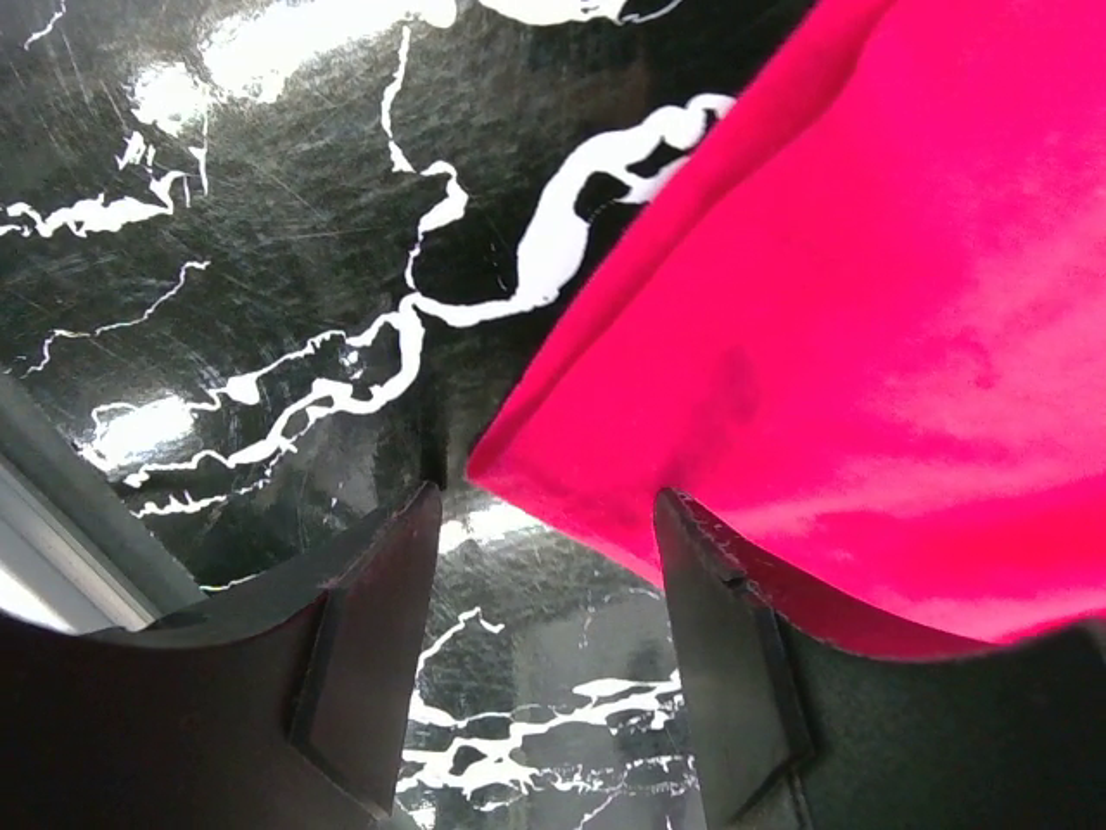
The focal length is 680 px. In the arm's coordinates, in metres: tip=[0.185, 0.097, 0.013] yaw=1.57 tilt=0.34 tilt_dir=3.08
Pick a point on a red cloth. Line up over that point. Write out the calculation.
Red cloth: pixel (839, 341)
Spot straight below the gripper: (546, 497)
Offset right in the picture ≈ 0.057 m
Offset up in the picture ≈ 0.040 m
Picture right, in the arm's axes = (cos(yaw), sin(yaw)) = (cos(1.57), sin(1.57)) = (0.001, 1.000)
Picture up, in the arm's axes = (-sin(yaw), cos(yaw)) = (-1.000, 0.001)
Move = offset right × picture right + offset up × picture up = 0.057 × (0.001, 1.000) + 0.040 × (-1.000, 0.001) = (-0.040, 0.057) m
Goal = tip + move = (0.185, 0.097) + (-0.040, 0.057) = (0.145, 0.154) m
Distance to move = √((-0.040)² + 0.057²) = 0.070 m
Lined up already (within 0.02 m)? 0.070 ≥ 0.02, so no
